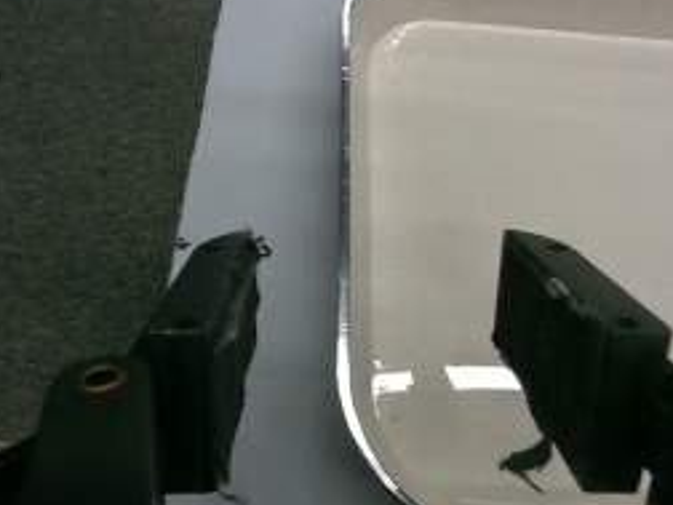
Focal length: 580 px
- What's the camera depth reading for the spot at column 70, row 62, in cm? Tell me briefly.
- 117.3 cm.
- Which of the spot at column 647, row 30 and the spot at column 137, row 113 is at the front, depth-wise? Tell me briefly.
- The closer one is the spot at column 647, row 30.
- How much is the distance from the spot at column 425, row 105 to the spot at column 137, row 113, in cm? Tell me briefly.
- Close to 107.5 cm.
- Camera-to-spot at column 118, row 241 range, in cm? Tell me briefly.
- About 101.1 cm.
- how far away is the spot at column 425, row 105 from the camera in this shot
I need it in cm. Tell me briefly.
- Depth: 16.7 cm.
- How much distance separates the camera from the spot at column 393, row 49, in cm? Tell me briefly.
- Around 17.7 cm.
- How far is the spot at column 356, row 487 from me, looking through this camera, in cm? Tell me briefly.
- I'd estimate 12.3 cm.
